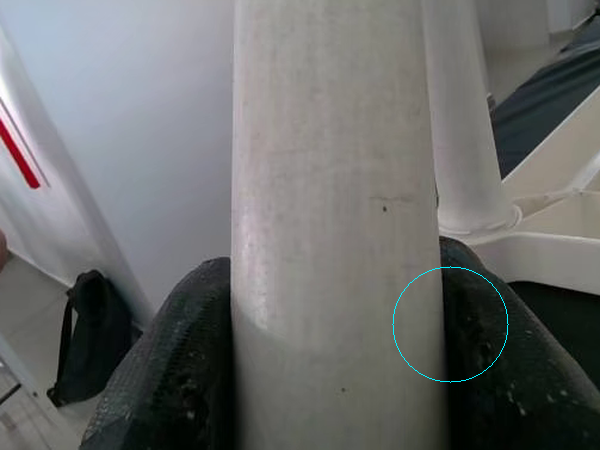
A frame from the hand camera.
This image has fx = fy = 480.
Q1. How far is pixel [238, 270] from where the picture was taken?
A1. 7.3 cm.

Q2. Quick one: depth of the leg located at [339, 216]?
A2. 6.6 cm.

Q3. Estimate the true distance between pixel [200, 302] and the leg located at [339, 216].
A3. 2.4 cm.

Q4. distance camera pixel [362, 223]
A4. 6.6 cm.

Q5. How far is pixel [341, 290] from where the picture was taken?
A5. 6.5 cm.

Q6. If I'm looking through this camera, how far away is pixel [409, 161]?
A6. 6.8 cm.

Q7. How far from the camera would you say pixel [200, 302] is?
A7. 7.1 cm.

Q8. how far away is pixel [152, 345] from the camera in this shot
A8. 6.5 cm.

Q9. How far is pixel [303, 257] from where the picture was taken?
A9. 6.6 cm.

